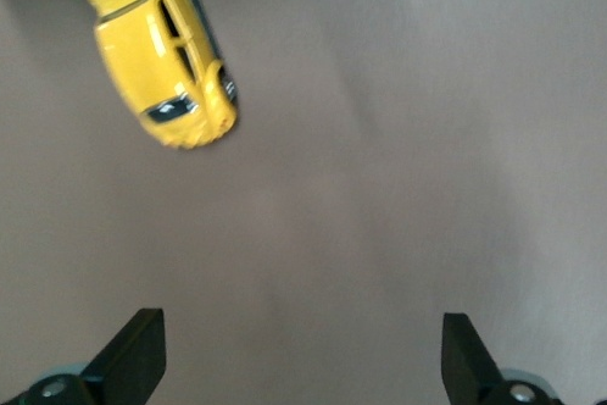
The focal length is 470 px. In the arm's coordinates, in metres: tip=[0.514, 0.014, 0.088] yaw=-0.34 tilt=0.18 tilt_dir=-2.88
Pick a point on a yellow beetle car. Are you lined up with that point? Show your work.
Yellow beetle car: at (159, 40)
Going straight down, the gripper lands at: (341, 242)
Gap right in the picture: about -0.078 m
Gap up in the picture: about 0.107 m
Picture right, in the arm's axes = (cos(yaw), sin(yaw)) = (cos(-0.34), sin(-0.34)) = (0.943, -0.333)
Picture up, in the arm's axes = (-sin(yaw), cos(yaw)) = (0.333, 0.943)
Move = gap right * picture right + gap up * picture up = -0.078 * (0.943, -0.333) + 0.107 * (0.333, 0.943) = (-0.038, 0.127) m
Goal = tip + move = (0.514, 0.014) + (-0.038, 0.127) = (0.476, 0.141) m
Length of the move = sqrt((-0.038)^2 + 0.127^2) = 0.133 m
Lined up (within 0.02 m)? 0.133 >= 0.02, so no
